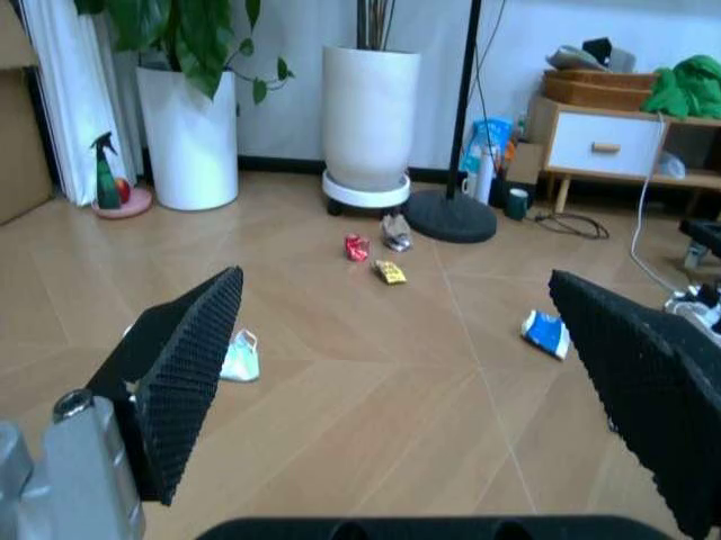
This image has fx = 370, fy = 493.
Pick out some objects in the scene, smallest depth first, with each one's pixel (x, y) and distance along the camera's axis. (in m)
blue and white packet: [549, 333], 0.974 m
yellow snack packet: [391, 273], 1.189 m
red crumpled can: [356, 246], 1.287 m
silver crumpled wrapper: [395, 232], 1.355 m
white plant pot: [370, 97], 1.367 m
green spray bottle: [108, 197], 1.398 m
white plant pot: [192, 137], 1.415 m
black round lamp base: [461, 218], 1.545 m
brown tray: [643, 81], 1.589 m
brown tray: [579, 93], 1.594 m
green cloth: [693, 88], 1.623 m
wooden cabinet: [579, 143], 1.645 m
dark green cup: [517, 199], 1.658 m
blue and white packet: [499, 129], 1.814 m

